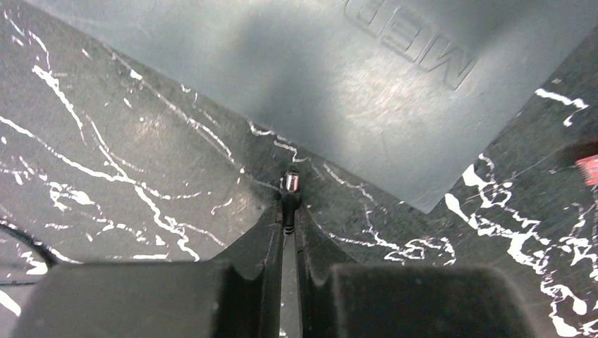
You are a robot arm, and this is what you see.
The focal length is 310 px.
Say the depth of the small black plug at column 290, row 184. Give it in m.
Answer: The small black plug at column 290, row 184 sits about 0.140 metres away.
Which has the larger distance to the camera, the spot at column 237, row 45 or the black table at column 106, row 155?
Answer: The black table at column 106, row 155 is further away.
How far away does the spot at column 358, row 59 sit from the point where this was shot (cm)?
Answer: Its depth is about 9.8 centimetres.
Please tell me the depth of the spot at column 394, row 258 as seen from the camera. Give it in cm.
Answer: It's about 16.5 centimetres away.
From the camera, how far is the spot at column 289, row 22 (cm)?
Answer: Close to 9.3 centimetres.
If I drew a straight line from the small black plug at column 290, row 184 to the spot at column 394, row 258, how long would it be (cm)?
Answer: It comes to 7.4 centimetres.
